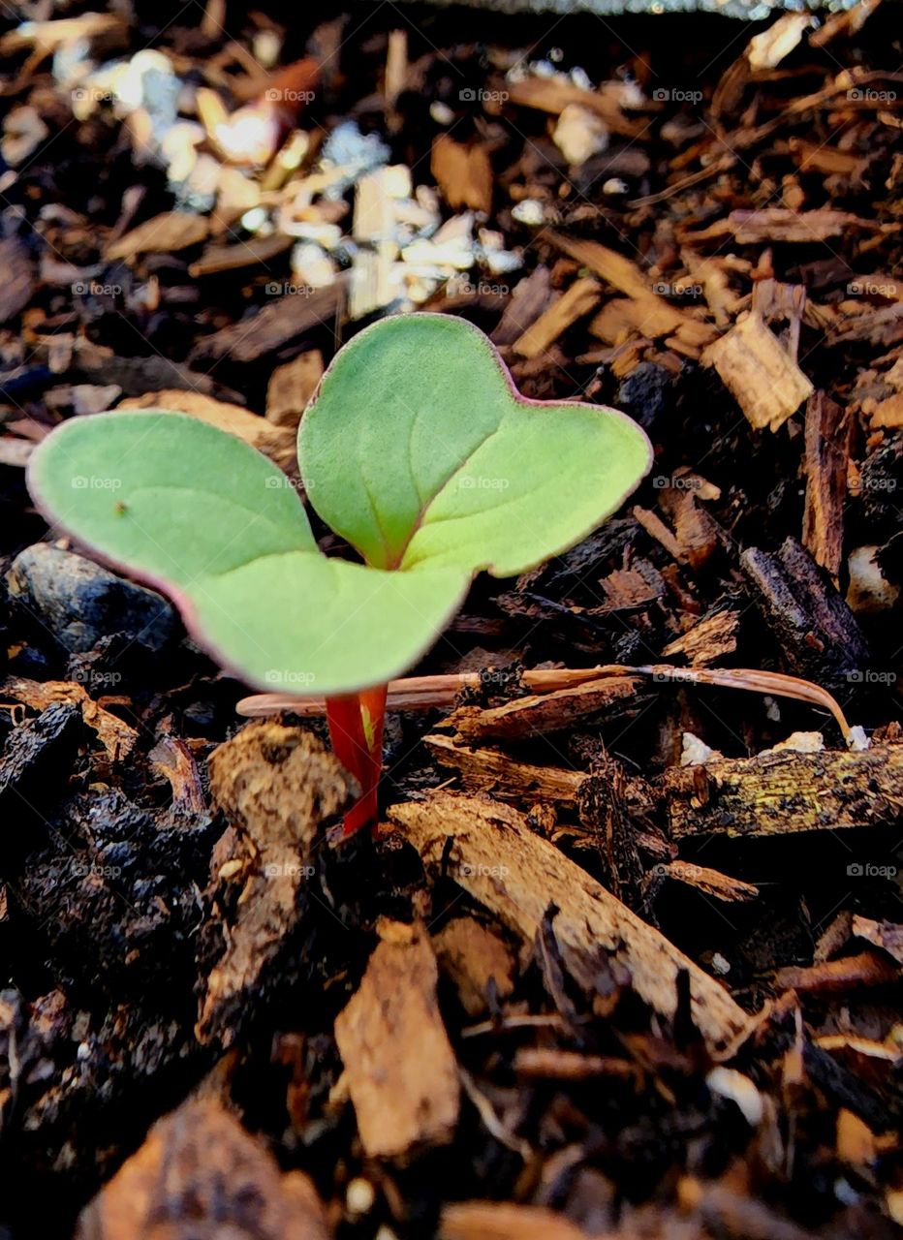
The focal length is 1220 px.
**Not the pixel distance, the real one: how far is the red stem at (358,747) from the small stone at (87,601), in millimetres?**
I get 32 millimetres.

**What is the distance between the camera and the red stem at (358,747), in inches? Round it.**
3 inches.

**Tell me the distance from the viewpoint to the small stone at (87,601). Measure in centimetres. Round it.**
The small stone at (87,601) sits about 9 centimetres away.

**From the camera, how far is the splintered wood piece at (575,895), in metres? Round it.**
Around 0.07 metres.

